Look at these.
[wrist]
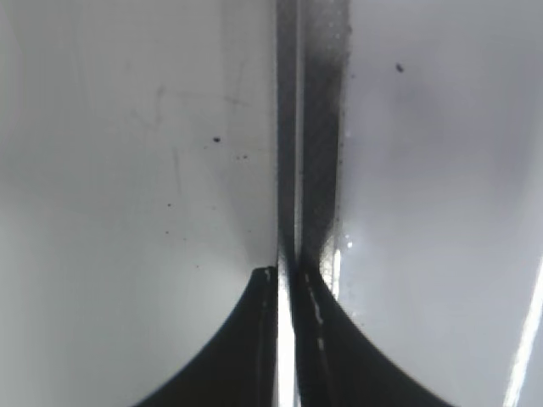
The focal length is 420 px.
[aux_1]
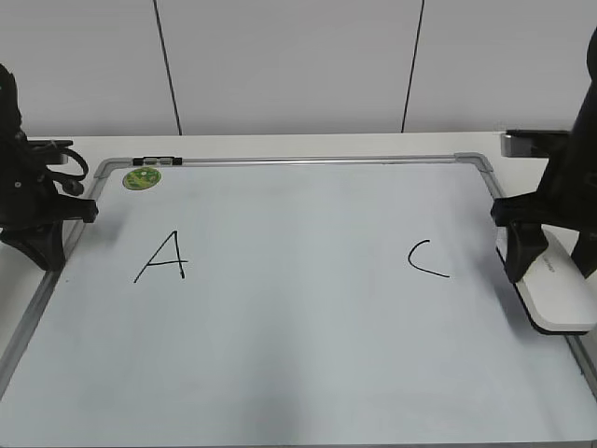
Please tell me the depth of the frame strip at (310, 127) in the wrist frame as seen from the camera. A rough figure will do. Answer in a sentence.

I'd estimate 11 centimetres.

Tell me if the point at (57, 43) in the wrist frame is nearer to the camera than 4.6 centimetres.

no

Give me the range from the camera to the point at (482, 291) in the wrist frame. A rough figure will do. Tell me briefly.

Looks like 13 centimetres.

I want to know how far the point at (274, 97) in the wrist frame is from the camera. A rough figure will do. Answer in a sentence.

The depth is 11 centimetres.

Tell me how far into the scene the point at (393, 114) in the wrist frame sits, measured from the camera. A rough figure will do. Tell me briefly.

Somewhere near 11 centimetres.

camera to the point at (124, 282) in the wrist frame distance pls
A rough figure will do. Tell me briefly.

About 13 centimetres.

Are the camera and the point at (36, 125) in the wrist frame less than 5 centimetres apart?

no

